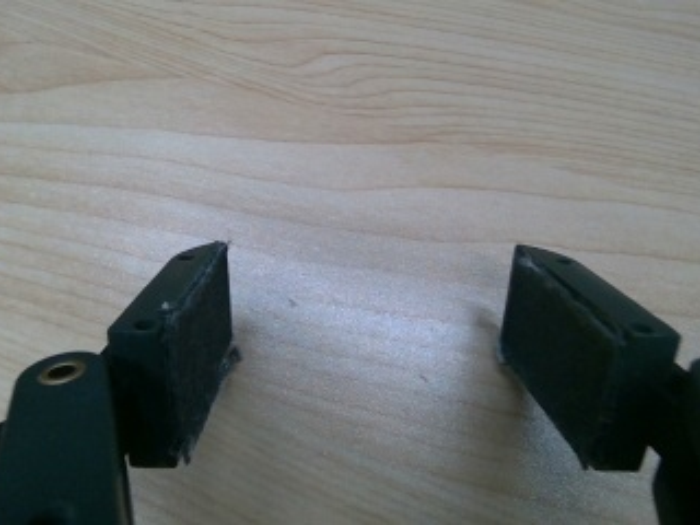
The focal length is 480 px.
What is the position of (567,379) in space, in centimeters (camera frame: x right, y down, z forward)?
(3.5, 1.9, 7.8)

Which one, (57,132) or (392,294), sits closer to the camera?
(392,294)

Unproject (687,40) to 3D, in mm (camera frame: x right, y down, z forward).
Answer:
(111, -73, 160)

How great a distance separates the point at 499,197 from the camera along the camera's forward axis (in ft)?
0.410

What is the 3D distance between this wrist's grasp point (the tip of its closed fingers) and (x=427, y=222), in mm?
24

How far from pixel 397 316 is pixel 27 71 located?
13.7cm

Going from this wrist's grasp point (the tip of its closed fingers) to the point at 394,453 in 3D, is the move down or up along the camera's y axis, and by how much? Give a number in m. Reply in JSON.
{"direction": "down", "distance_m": 0.031}

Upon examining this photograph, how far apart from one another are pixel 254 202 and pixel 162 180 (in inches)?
1.03

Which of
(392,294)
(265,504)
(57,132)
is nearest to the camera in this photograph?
(265,504)

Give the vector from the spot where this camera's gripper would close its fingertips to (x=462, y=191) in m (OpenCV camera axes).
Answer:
(0.025, -0.025, 0.013)

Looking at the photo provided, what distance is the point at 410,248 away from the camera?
116 mm

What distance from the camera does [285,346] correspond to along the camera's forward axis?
4.05 inches

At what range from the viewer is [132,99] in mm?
139

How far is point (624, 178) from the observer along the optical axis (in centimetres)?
13.0

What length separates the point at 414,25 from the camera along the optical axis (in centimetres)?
16.0

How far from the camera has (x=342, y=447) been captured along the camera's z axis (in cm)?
9.3

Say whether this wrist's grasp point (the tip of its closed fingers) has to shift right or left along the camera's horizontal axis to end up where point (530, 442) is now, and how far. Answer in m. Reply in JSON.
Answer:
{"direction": "right", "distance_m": 0.032}

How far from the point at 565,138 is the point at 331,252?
76 millimetres

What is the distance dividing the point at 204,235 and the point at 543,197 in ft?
0.286

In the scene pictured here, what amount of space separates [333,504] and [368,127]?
9.6cm

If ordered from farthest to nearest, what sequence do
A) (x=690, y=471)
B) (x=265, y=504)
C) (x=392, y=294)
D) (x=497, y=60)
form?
(x=497, y=60), (x=392, y=294), (x=265, y=504), (x=690, y=471)

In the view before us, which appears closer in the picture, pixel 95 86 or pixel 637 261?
pixel 637 261

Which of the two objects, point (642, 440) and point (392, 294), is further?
point (392, 294)

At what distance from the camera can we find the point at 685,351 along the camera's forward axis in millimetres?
106

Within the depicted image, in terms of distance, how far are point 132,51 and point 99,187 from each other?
55 mm

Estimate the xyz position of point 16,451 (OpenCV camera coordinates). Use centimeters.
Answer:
(-3.2, 1.8, 4.4)

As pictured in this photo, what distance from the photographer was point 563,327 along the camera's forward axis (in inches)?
3.10
